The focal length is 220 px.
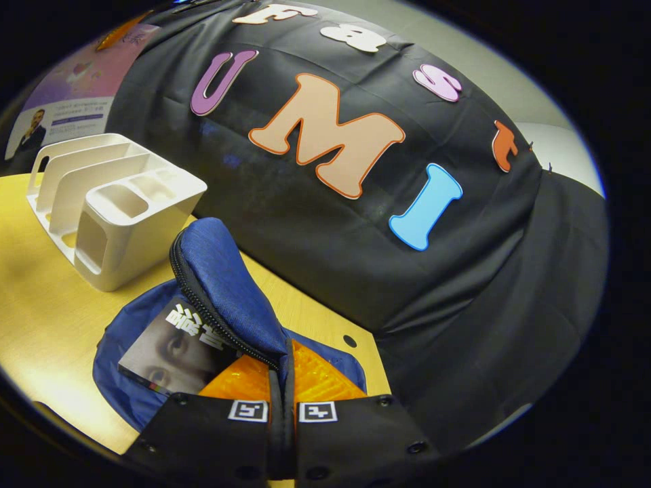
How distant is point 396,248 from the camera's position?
2.132 ft

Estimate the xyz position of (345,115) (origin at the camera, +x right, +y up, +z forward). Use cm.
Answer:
(7.2, 39.3, 49.1)

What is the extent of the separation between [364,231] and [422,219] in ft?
0.631

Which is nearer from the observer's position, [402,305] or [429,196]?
[429,196]

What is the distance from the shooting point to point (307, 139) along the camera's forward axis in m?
0.525

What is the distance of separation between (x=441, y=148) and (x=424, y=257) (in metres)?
0.395

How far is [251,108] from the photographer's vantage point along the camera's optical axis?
1.570 feet

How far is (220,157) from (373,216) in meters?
0.498

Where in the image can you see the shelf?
(112, 203)

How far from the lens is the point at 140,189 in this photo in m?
0.246

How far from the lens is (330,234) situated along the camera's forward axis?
2.077 ft

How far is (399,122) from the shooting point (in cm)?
50.4

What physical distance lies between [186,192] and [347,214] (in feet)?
1.413

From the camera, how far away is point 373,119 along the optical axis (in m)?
0.497

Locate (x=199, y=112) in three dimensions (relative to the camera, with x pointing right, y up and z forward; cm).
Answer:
(-36.5, 47.9, 46.7)

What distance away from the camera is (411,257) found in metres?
0.658

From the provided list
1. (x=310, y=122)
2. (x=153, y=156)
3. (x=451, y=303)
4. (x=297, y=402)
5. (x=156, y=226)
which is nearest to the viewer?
(x=297, y=402)

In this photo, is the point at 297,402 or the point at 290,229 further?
the point at 290,229
